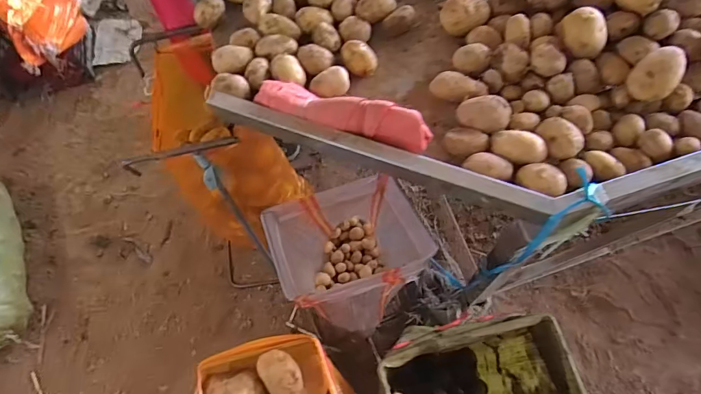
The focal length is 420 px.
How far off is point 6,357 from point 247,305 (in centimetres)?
72.9

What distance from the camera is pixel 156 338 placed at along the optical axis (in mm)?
1340

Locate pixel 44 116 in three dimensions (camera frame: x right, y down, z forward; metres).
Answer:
(-1.262, -0.333, 1.736)

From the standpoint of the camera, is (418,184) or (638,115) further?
(418,184)

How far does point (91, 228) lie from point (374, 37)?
1292 mm

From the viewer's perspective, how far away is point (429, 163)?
2.002 ft

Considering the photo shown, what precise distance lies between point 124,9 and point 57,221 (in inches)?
43.52

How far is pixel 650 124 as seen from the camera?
2.078ft

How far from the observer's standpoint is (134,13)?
1993 millimetres

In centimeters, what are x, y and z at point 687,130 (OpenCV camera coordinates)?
(51.9, -10.2, 62.9)

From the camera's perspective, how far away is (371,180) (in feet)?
2.876

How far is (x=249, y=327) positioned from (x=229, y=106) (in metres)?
0.874

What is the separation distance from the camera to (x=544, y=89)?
0.678m

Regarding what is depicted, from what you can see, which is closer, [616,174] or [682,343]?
[616,174]

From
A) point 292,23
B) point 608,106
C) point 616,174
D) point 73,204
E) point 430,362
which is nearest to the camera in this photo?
point 616,174

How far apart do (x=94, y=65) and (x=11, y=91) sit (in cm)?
37.6

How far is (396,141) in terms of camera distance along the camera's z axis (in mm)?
632

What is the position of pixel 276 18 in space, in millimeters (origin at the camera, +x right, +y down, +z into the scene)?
(-138, -333, 771)

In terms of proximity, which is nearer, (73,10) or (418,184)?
(418,184)

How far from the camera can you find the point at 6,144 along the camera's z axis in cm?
168.0

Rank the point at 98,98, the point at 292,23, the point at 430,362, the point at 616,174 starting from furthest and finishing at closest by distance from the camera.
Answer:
the point at 98,98, the point at 430,362, the point at 292,23, the point at 616,174

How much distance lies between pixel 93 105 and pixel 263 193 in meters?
1.152

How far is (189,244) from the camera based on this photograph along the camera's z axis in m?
1.472
